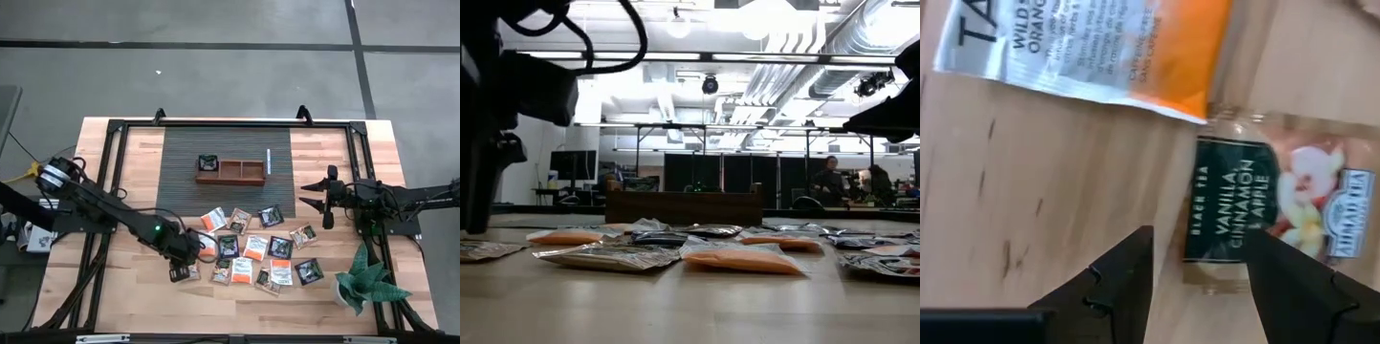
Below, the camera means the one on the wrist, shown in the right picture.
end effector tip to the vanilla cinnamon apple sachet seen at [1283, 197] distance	3 centimetres
